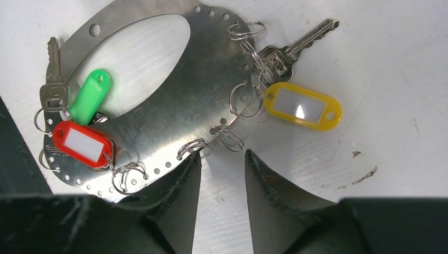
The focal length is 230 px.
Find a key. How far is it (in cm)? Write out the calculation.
Location: (53, 92)
Opposite edges: (54, 37), (54, 110)
Apparent size = 110 - 37 = 73 px
True size ≈ 5.4 cm
Distance from the camera = focal length * true size / apparent size = 230 * 5.4 / 73 = 17.0 cm
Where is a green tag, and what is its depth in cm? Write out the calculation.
Location: (95, 87)
Opposite edges: (75, 121), (105, 71)
Apparent size = sqrt((105 - 75)^2 + (121 - 71)^2) = 58 px
True size ≈ 4.4 cm
Distance from the camera = focal length * true size / apparent size = 230 * 4.4 / 58 = 17.4 cm
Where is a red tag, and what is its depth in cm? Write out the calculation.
Location: (78, 140)
Opposite edges: (54, 128), (112, 157)
Apparent size = sqrt((112 - 54)^2 + (157 - 128)^2) = 65 px
True size ≈ 4.7 cm
Distance from the camera = focal length * true size / apparent size = 230 * 4.7 / 65 = 16.6 cm
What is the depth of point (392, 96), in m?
0.13
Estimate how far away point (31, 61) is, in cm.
17.5
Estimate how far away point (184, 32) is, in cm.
14.9
